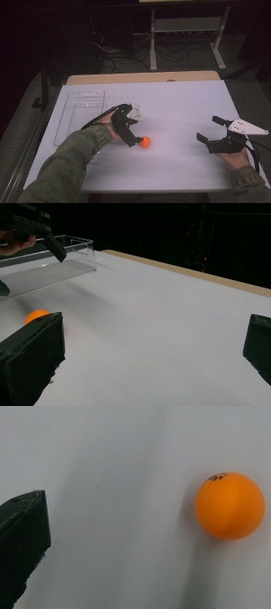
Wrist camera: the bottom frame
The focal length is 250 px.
Query: What's the ball located at 230,505's width, in mm?
Result: 39 millimetres
Query: What distance separates the ball located at 230,505 from the camera, in mm?
Result: 134 millimetres
